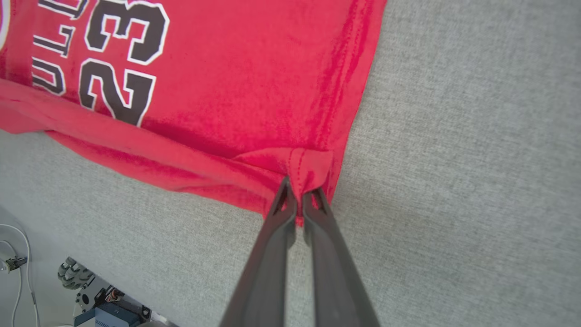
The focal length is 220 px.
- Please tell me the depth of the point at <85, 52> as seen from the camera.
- Around 17.0cm.
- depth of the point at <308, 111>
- 12.9cm, roughly.
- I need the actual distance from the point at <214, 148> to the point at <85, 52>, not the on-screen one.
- 14.0cm or so.
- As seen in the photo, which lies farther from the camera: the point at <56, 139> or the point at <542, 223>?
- The point at <56, 139> lies farther out.
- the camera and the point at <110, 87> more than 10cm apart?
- yes
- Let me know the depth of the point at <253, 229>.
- Roughly 14.5cm from the viewpoint.
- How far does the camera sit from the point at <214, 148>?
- About 14.6cm.
